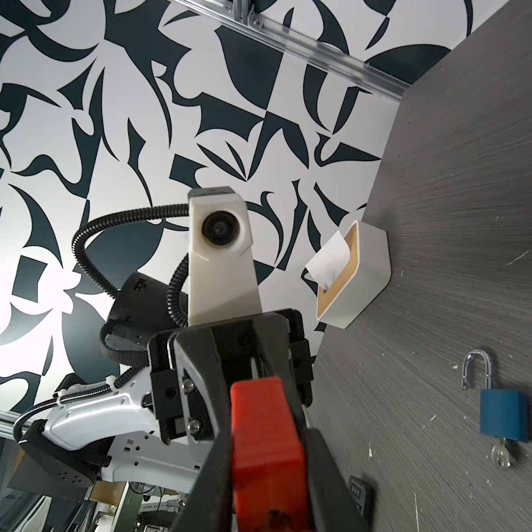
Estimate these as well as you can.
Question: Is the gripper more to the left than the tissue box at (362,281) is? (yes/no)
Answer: Yes

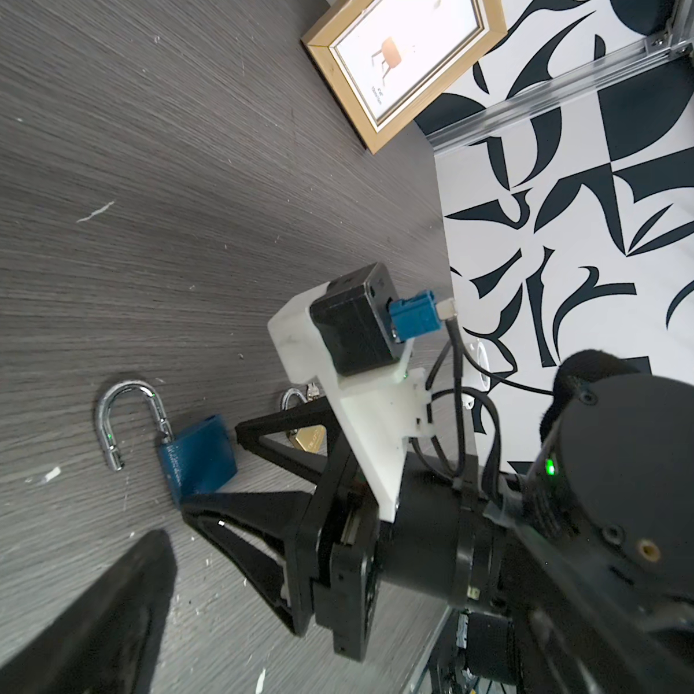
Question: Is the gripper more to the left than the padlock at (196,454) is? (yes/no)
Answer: No

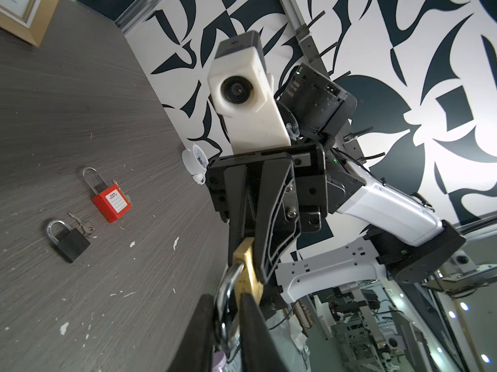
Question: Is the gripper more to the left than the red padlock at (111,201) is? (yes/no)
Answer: No

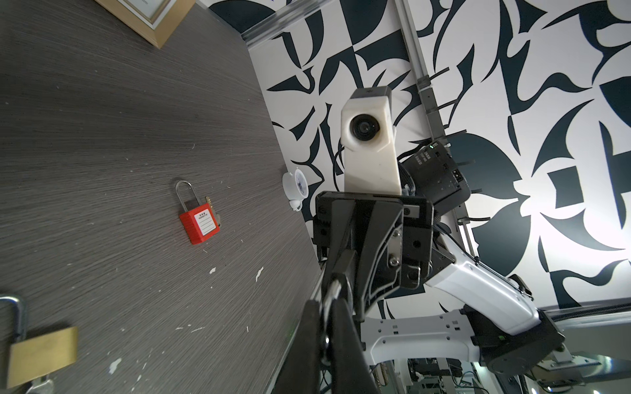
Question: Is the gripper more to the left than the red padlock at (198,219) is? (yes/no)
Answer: No

